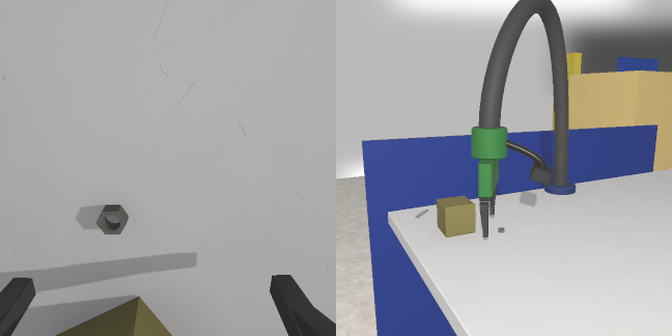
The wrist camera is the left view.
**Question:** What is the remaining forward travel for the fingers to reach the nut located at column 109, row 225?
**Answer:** 2.0 cm

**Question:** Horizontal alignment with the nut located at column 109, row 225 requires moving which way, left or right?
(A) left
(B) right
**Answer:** A

